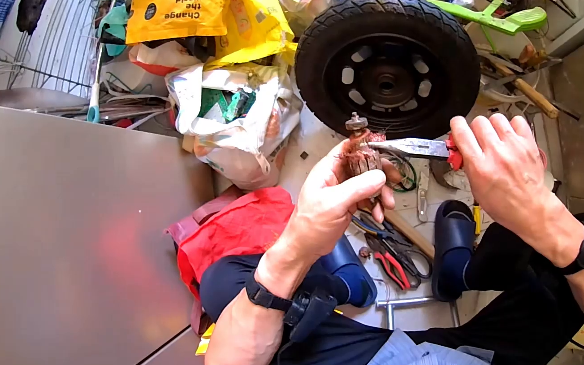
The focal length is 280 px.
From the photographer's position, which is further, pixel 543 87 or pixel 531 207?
pixel 543 87

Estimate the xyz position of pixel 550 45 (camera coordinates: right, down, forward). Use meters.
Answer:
(0.722, -0.408, 0.456)

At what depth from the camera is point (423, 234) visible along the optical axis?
69.2cm

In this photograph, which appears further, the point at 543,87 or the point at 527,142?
the point at 543,87

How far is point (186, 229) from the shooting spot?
548 mm

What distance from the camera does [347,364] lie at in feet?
1.227

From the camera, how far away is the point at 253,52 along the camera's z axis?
62.9 cm

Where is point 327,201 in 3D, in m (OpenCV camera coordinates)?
(0.032, 0.017, 0.250)

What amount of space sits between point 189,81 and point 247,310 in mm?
557

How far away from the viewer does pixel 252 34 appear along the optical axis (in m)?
0.657

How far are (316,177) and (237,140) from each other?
14.28 inches

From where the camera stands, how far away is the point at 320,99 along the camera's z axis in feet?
1.953

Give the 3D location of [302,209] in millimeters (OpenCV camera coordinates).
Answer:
(10, 26, 266)

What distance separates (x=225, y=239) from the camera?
53.3cm

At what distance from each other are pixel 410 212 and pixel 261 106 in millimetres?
471

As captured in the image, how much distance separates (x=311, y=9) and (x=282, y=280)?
2.029 feet

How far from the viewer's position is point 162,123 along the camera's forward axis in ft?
2.872

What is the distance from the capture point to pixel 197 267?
440 mm

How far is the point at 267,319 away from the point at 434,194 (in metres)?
0.569

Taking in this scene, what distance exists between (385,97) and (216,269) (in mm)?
472

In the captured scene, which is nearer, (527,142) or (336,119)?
(527,142)
